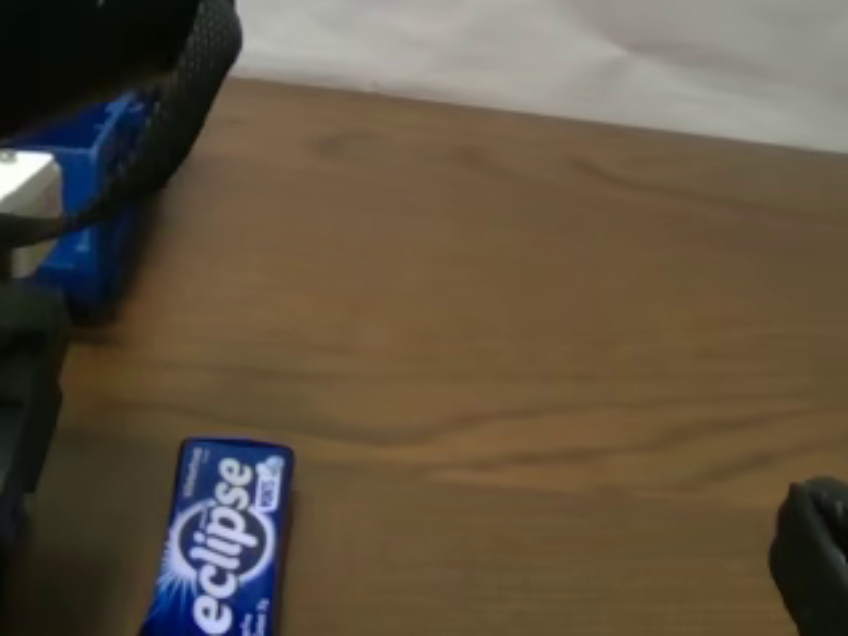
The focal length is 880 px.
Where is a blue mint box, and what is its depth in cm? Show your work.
Location: (208, 631)
Edges: (163, 559), (281, 569)
Span in pixels = √((281 − 163)² + (569 − 559)²) = 118 px
Real span ≈ 3.4 cm
Depth = focal length × real span ÷ span in pixels = 880 × 3.4 ÷ 118 = 25.4 cm
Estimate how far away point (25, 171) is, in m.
0.247
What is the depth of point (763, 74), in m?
0.593
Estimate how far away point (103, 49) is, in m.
0.148
